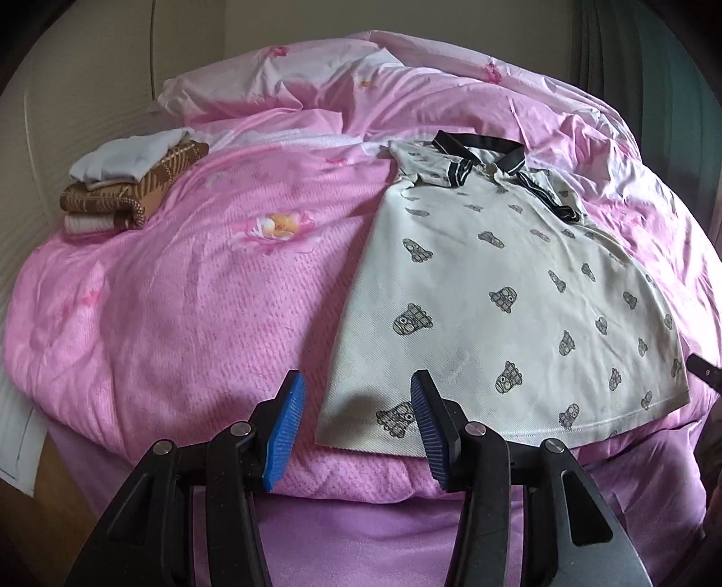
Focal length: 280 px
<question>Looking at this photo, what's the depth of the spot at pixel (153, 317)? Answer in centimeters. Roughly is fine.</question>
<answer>~16 cm.</answer>
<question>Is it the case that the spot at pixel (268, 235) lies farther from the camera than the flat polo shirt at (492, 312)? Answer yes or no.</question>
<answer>Yes.</answer>
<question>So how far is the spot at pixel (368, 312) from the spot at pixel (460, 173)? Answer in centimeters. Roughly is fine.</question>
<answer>~27 cm.</answer>
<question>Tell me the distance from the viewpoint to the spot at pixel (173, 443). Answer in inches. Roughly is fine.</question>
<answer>~3 in.</answer>
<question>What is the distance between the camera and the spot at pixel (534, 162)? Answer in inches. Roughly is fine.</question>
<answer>~16 in.</answer>
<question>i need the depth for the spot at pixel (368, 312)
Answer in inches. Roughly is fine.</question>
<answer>~6 in.</answer>
